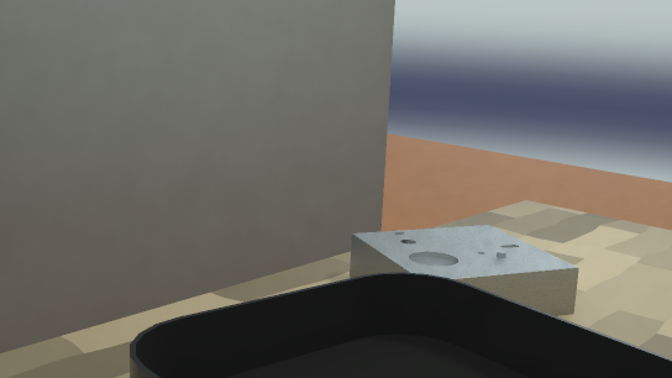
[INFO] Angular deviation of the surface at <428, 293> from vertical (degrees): 0
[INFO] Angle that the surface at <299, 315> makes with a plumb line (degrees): 0
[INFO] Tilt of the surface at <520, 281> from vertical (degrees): 0
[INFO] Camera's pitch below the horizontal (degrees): 12
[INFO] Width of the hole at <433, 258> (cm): 5.4
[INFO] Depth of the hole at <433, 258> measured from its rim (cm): 0.4
